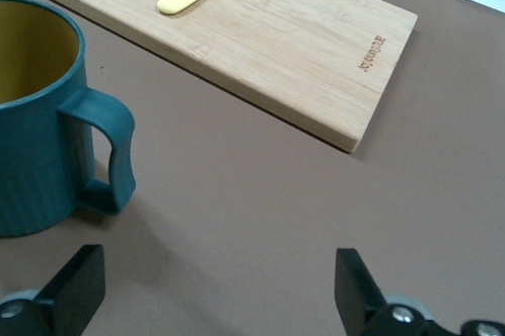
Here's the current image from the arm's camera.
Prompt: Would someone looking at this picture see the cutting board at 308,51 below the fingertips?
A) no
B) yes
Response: A)

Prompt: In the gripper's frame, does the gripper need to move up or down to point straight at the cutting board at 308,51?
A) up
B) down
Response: A)

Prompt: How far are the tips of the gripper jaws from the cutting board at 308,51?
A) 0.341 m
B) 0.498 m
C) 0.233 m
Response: C)

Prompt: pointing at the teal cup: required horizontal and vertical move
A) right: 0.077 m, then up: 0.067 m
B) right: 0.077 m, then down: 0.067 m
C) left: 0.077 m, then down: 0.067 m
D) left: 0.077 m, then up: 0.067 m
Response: D)

